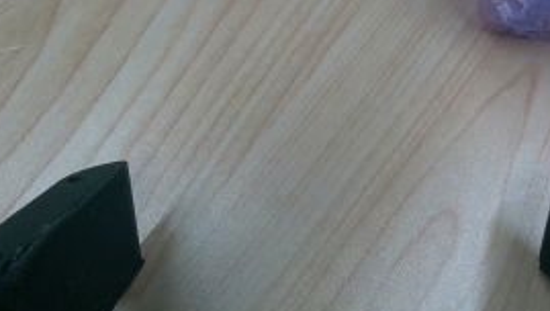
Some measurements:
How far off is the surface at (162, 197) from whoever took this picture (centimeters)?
around 10.6 centimeters

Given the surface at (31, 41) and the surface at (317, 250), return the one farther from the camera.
the surface at (31, 41)

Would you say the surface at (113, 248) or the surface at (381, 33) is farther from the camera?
the surface at (381, 33)

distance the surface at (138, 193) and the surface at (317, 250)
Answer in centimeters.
around 4.4 centimeters

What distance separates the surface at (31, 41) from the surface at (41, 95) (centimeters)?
around 2.0 centimeters

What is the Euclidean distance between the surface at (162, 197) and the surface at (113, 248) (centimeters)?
around 2.8 centimeters

